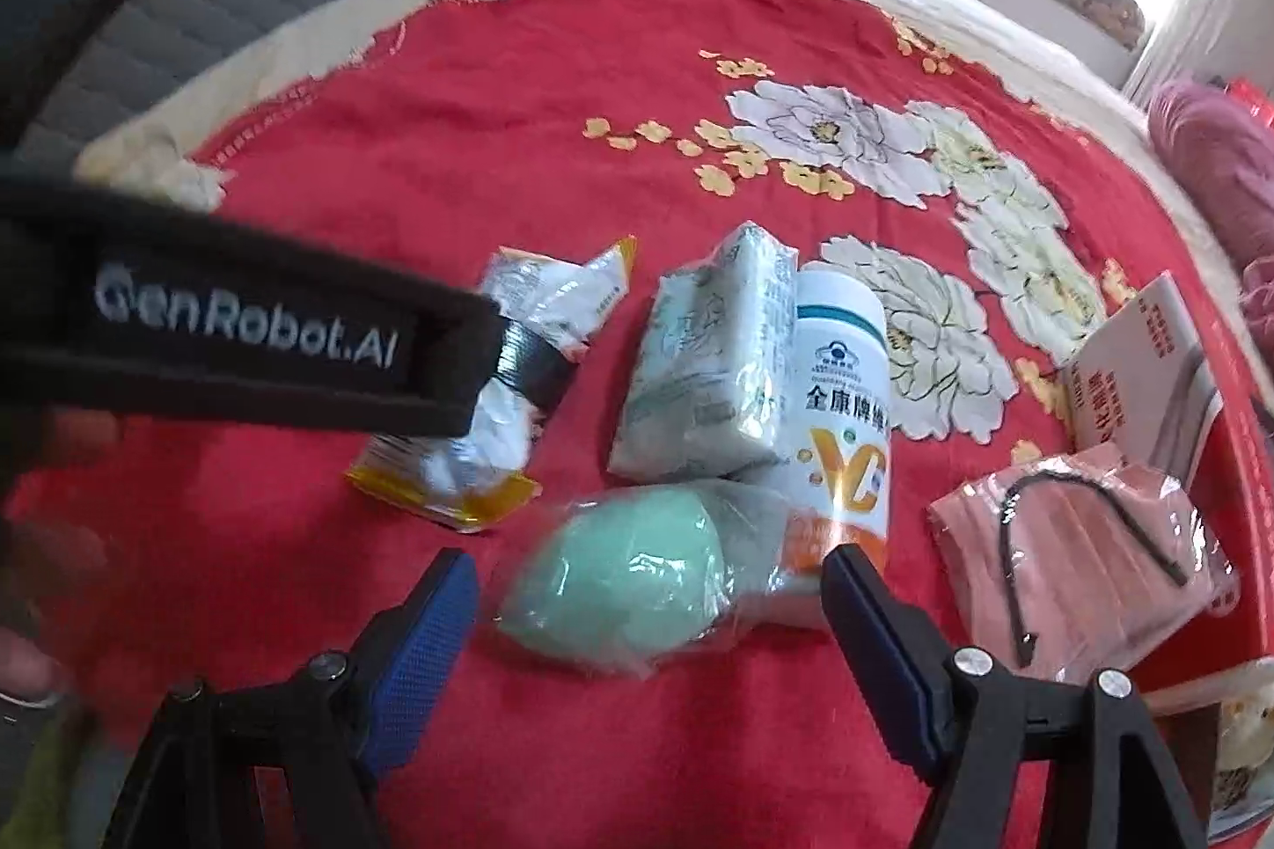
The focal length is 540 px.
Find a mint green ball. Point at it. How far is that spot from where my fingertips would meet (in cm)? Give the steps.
Where the fingertips would meet: pixel (658, 557), depth ≈ 12.9 cm
Mint green ball: pixel (626, 581), depth ≈ 11.3 cm
Ahead = object depth - fingertip depth = 11.3 - 12.9 = -1.6 cm
Right of the fingertips ≈ -0.7 cm
Down from the fingertips ≈ 0.1 cm
Distance = √(ahead² + right² + down²) = √((-1.6)² + (-0.7)² + 0.1²) = 1.7 cm
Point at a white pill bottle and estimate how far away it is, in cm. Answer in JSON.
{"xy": [832, 474], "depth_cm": 13.3}
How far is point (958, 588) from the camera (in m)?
0.152
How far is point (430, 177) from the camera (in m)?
0.225
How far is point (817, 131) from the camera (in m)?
0.315
